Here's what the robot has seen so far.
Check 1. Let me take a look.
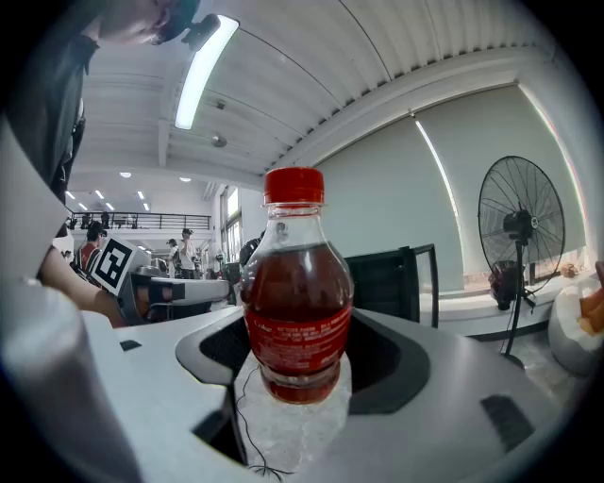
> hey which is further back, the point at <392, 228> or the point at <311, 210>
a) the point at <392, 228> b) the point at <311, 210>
a
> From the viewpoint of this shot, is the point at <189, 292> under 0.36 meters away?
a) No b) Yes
b
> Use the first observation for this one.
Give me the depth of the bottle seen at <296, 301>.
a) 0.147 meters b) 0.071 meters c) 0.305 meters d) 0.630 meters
b
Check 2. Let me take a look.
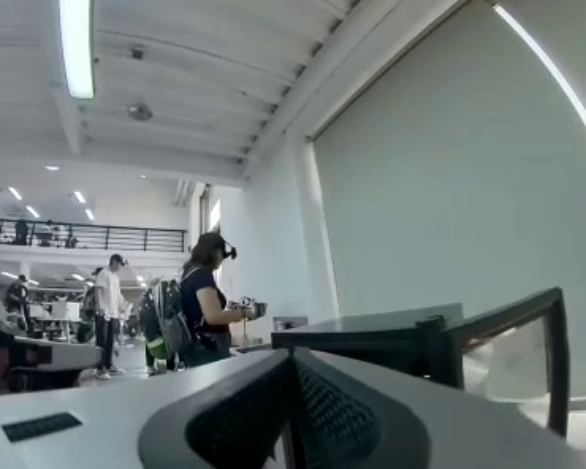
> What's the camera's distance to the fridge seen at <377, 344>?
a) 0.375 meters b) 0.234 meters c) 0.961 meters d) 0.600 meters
a
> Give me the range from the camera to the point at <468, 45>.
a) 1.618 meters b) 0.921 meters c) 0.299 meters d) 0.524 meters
b
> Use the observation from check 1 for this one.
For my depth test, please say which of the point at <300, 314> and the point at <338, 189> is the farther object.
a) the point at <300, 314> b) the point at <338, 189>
b
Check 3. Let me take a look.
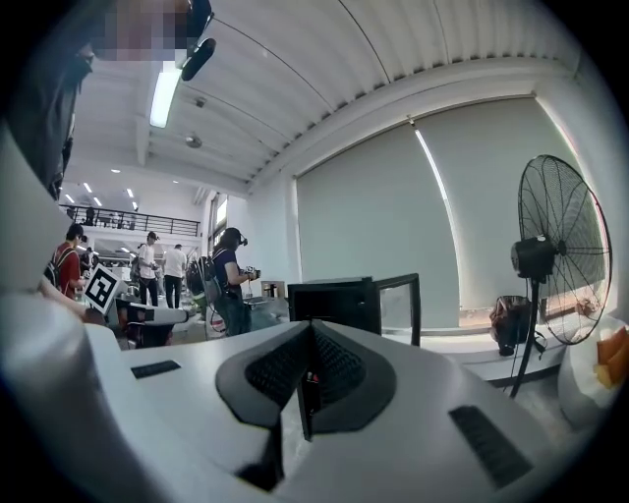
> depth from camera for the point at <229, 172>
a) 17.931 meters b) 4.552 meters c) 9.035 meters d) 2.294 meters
d
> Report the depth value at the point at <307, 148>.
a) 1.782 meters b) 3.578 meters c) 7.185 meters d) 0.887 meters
a
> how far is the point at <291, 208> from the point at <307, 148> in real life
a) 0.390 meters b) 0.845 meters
b
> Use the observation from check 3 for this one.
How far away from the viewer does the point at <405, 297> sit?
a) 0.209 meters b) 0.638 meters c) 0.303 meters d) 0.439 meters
b
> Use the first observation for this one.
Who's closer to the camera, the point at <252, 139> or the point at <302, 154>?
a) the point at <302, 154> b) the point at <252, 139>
b
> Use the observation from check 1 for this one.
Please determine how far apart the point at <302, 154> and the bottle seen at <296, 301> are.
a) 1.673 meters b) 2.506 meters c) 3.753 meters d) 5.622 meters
b
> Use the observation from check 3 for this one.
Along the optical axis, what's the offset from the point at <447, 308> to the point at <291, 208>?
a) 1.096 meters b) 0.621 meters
a
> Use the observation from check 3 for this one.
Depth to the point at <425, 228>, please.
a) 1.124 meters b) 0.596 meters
a
